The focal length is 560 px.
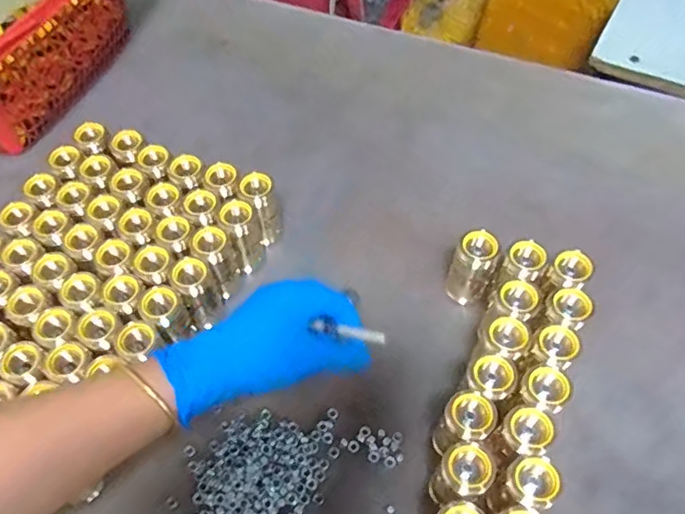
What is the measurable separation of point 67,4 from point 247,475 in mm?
456

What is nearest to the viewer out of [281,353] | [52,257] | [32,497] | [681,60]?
[32,497]

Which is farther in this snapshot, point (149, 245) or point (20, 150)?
point (20, 150)

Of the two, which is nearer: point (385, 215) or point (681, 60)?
point (385, 215)

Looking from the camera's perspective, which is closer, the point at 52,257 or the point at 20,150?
the point at 52,257

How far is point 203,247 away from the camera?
1.406 ft

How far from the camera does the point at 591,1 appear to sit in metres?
1.163

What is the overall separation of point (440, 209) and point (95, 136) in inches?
12.31

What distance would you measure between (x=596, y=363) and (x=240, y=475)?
28.1cm

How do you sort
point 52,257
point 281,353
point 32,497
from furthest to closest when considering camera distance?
1. point 52,257
2. point 281,353
3. point 32,497

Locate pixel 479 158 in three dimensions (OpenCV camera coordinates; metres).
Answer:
(0.125, -0.087, 0.542)

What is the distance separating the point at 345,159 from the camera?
1.820 feet

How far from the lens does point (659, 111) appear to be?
0.581m

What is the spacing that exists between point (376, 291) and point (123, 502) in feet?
0.835

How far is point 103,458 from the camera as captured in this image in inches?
11.38

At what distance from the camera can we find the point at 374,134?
1.878 ft

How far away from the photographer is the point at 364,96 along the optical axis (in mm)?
602

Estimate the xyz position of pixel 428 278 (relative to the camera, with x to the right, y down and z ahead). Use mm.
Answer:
(71, 22, 481)

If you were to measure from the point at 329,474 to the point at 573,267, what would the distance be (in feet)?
0.755

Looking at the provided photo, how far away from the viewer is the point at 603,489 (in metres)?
0.377

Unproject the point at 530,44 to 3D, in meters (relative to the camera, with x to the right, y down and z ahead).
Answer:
(0.382, -0.426, 1.245)

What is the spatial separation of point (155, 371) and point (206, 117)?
0.342 m

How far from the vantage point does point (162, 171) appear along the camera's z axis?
0.478 metres
